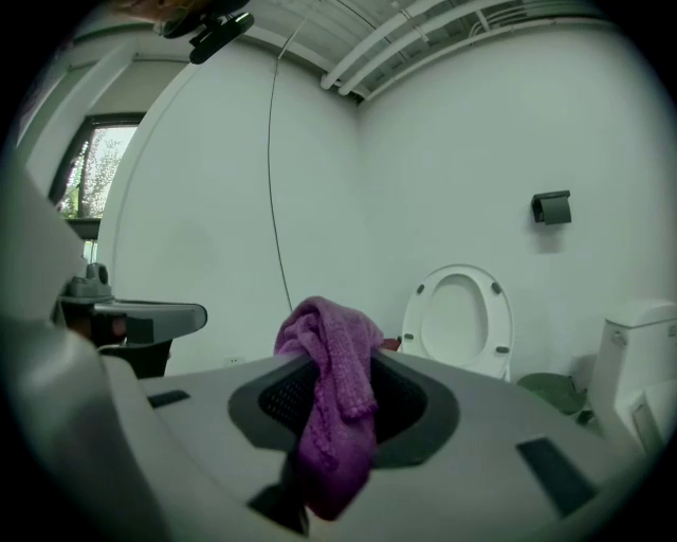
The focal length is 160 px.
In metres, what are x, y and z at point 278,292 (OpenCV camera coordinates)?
(-0.318, 0.107, 0.739)

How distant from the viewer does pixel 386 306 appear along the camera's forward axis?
106.5cm

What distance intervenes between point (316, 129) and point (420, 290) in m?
1.251

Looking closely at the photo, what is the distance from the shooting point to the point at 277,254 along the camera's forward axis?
74.5cm

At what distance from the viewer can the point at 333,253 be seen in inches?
38.07

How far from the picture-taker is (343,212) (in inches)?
40.92

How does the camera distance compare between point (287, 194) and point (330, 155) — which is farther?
point (330, 155)

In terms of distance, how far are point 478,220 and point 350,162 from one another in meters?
0.994

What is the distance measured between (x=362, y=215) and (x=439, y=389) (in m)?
1.201

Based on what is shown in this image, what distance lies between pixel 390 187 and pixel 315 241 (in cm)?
65.2

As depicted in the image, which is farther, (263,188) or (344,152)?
(344,152)

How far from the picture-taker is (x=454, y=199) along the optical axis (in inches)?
28.51

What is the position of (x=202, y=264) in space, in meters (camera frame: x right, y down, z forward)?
(-0.575, -0.027, 0.525)

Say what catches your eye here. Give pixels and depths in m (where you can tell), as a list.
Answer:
- cloth (336, 398)
- lid (457, 317): 0.471 m

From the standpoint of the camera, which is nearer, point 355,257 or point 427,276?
point 427,276

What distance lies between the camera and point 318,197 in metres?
0.920

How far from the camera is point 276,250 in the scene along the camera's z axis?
2.436 feet

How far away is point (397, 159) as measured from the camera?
3.175 feet
